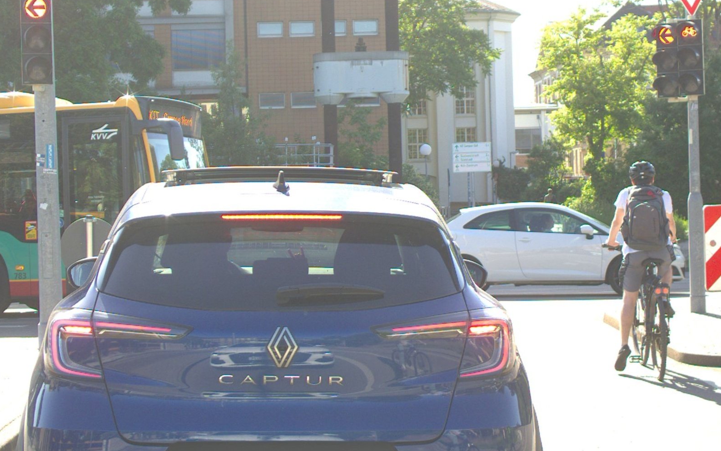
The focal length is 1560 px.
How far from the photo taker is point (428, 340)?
5.06 metres

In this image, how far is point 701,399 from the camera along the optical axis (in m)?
11.4

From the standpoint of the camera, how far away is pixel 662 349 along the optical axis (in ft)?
42.3

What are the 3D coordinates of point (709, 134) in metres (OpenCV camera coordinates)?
(8.62, -2.23, 38.54)

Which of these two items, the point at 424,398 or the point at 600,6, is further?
the point at 600,6

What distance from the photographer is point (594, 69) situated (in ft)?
249

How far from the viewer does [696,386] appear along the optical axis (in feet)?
40.4

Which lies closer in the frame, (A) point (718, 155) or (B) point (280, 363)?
(B) point (280, 363)

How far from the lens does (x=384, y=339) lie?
4.89m

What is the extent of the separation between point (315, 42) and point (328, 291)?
246 ft

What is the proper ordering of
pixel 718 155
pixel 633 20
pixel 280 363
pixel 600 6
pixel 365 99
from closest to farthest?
pixel 280 363 < pixel 718 155 < pixel 365 99 < pixel 600 6 < pixel 633 20

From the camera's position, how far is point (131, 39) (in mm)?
54560

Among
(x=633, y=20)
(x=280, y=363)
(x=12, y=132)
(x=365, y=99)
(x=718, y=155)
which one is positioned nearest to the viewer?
(x=280, y=363)

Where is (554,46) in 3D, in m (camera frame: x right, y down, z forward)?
(9.90, -9.07, 79.31)

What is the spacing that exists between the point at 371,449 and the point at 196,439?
0.55 m

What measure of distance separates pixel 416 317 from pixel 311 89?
7485cm

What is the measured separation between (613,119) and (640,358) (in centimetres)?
6697

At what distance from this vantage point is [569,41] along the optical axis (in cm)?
7931

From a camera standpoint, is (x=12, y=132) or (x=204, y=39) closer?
(x=12, y=132)

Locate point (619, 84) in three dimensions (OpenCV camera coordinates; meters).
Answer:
(12.64, -6.81, 76.09)

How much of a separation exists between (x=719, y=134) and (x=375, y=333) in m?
34.8

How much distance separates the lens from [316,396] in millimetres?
4863

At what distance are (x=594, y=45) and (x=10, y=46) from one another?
3550 cm
